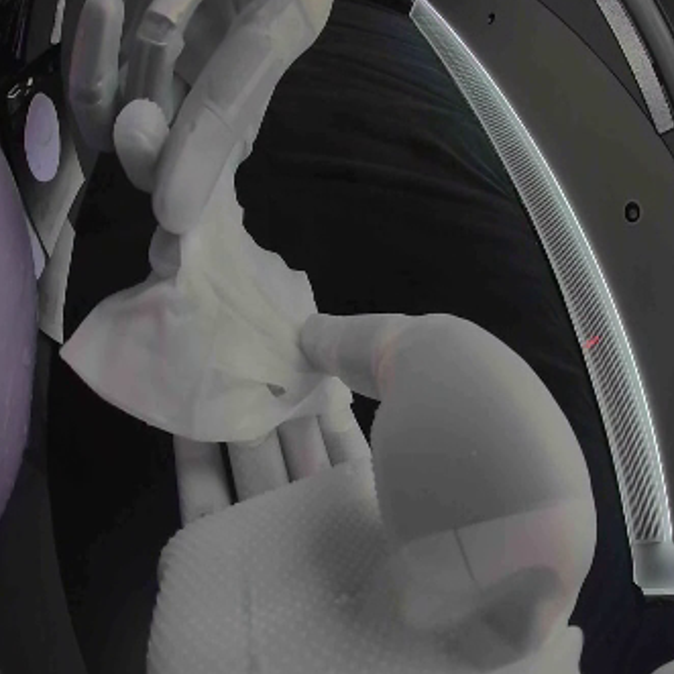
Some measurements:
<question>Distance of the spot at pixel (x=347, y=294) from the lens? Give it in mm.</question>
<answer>708 millimeters</answer>
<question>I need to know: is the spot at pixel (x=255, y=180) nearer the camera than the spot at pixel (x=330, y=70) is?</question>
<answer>yes</answer>
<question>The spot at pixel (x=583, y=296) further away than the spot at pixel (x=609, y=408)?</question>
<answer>yes</answer>
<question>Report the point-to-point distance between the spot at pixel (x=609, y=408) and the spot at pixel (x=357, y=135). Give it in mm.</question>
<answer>1344 millimeters</answer>
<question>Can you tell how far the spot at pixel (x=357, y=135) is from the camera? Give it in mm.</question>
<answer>936 millimeters</answer>
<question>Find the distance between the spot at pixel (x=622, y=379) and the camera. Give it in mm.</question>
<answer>692 millimeters</answer>
